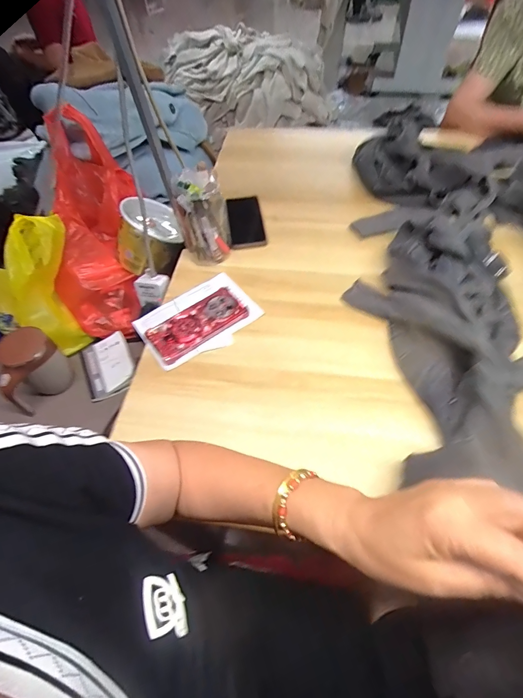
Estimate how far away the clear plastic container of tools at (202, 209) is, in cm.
65.9
